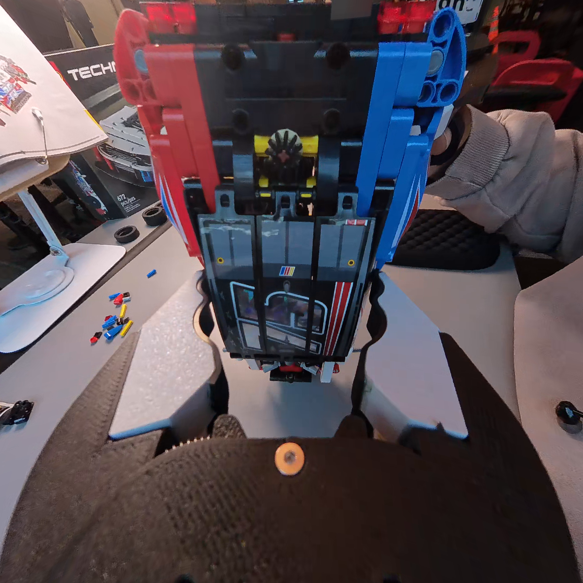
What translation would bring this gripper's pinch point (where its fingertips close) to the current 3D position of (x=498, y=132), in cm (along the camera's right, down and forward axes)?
(19.8, -13.7, 8.1)

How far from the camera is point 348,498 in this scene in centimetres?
4.5

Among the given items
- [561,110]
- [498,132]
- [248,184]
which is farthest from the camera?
[561,110]

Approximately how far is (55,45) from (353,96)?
652mm

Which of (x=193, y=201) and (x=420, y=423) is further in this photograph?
(x=193, y=201)

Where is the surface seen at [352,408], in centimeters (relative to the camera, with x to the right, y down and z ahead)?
(5.8, 11.0, 23.1)

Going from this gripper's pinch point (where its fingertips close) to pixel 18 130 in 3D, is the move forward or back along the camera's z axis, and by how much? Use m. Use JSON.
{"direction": "forward", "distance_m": 0.172}

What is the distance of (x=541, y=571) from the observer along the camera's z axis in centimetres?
4.0

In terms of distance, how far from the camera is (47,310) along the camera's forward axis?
368 mm

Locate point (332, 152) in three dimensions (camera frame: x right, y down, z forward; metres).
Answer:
(0.014, -0.048, 0.085)

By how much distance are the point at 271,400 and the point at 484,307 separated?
0.27 metres

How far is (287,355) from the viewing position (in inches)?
5.61

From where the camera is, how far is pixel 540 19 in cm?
292.8

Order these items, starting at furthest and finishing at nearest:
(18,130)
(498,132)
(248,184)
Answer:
(18,130)
(498,132)
(248,184)

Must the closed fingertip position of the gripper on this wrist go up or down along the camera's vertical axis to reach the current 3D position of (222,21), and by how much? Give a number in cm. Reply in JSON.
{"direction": "up", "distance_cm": 6.7}

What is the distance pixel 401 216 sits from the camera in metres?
0.10

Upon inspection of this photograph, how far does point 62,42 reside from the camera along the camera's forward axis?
41.4 centimetres

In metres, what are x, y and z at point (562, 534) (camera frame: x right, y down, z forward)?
(0.049, 0.044, 0.044)

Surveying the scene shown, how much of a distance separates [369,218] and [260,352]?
0.09 metres

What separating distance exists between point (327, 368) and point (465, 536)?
11.0 cm

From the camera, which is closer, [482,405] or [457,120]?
[482,405]

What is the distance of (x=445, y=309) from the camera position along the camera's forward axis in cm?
29.3

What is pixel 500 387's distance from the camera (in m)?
0.23

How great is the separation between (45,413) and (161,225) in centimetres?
36.4

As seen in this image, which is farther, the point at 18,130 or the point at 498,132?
the point at 18,130

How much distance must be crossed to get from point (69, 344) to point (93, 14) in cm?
353.2

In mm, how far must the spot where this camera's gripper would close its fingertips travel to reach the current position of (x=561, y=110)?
1155
